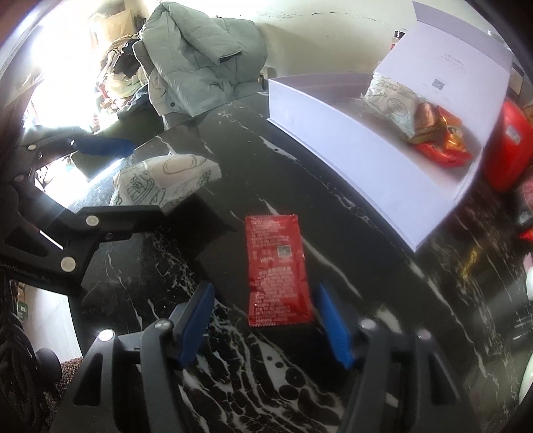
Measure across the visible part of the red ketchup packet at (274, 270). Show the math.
Actual size ≈ 3.6 cm
Edge pixels: (248, 271), (305, 269)
Apparent size = sqrt((305 - 248)^2 + (271 - 269)^2) = 57 px
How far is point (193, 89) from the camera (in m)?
0.524
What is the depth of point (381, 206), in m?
0.149
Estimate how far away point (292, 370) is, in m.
0.100
